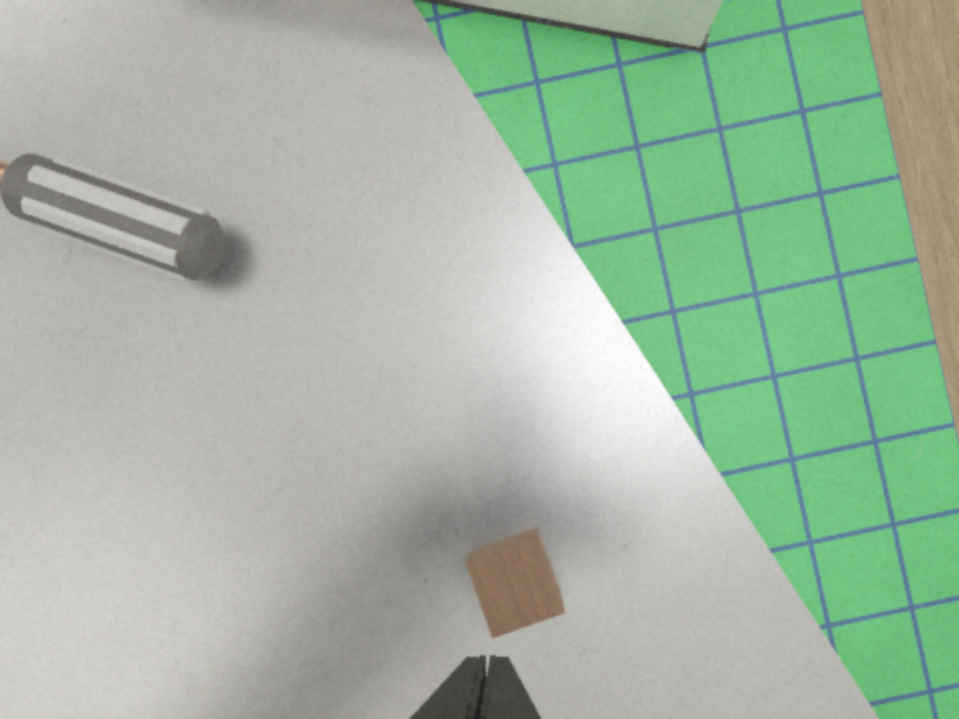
If the hand keeps moving straight where it points, how far until the fingertips are level with the block (metres)? Round it. Digits only.
0.04
If the hand keeps moving straight where it points, how far until the fingertips are level with the screwdriver (metres)? Round it. Digits only.
0.03
If the hand keeps moving straight where it points, how far until the fingertips are level with the point at 137,71 (metres)? Round it. Digits only.
0.05
If the hand keeps moving straight where it points, how far until the fingertips are level with the point at 158,50 (metres)? Round it. Digits only.
0.05
If the hand keeps moving straight where it points, how far until the fingertips are level with the point at 293,288 (metres)? Round it. Digits only.
0.05
wrist camera vertical offset from the tool axis to the screwdriver
(Unit: metres) Round it. Digits only. Use signs: + is up.
+0.12
